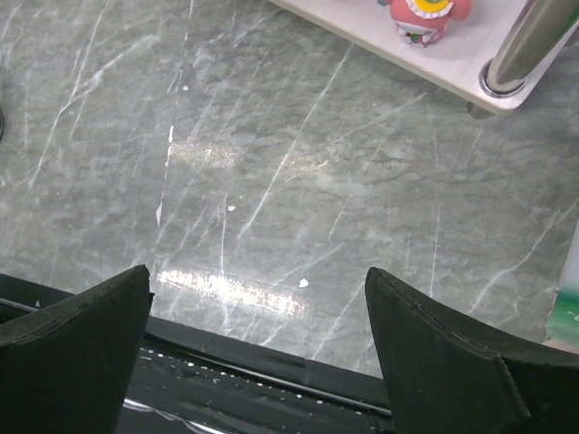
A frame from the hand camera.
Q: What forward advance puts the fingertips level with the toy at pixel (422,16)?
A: 17.6 cm ahead.
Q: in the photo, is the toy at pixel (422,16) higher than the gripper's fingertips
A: Yes.
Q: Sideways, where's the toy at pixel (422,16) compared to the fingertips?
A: Around 9.9 cm right.
